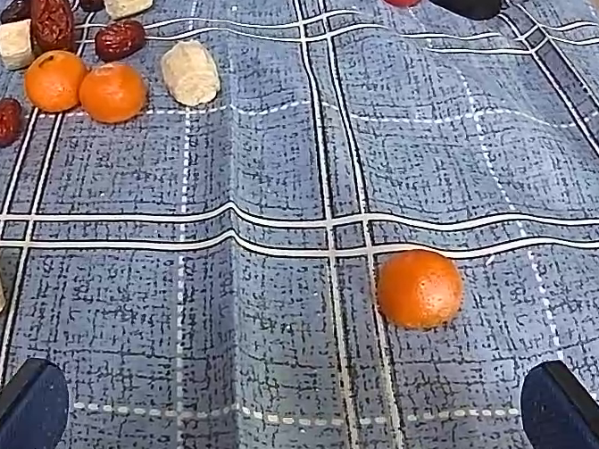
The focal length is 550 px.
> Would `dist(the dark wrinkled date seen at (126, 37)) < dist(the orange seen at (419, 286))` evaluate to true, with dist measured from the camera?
no
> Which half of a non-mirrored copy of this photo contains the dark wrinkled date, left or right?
left
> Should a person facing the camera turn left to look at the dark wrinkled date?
no
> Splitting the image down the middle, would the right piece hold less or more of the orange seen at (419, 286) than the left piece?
more
